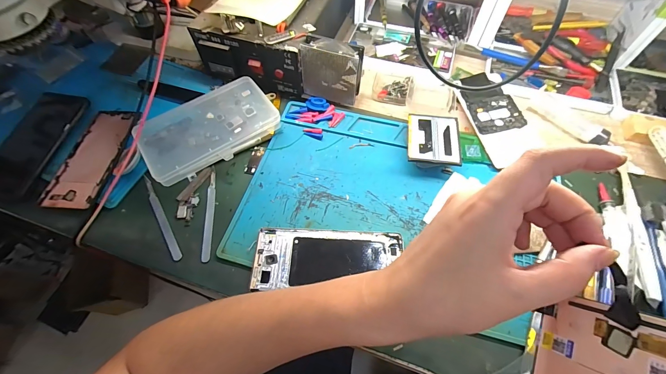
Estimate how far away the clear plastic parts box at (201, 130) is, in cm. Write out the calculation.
Edge pixels: (144, 160), (272, 102)
Actual span across the line of sight ≈ 19.1 cm
Apparent span = √((272 - 144)² + (160 - 102)²) = 141 px
Focal length ≈ 290 px
Distance from the camera = focal length · actual span / apparent span = 290 · 19.1 / 141 = 39.3 cm
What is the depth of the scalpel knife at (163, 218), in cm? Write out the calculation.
Edge pixels: (143, 175), (179, 260)
Actual span across the line of sight ≈ 11.2 cm
Apparent span = √((179 - 143)² + (260 - 175)²) = 92 px
Distance from the camera = focal length · actual span / apparent span = 290 · 11.2 / 92 = 35.3 cm
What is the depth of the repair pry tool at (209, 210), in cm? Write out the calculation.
Edge pixels: (213, 169), (205, 262)
Actual span across the line of sight ≈ 11.4 cm
Apparent span = √((213 - 205)² + (262 - 169)²) = 93 px
Distance from the camera = focal length · actual span / apparent span = 290 · 11.4 / 93 = 35.5 cm
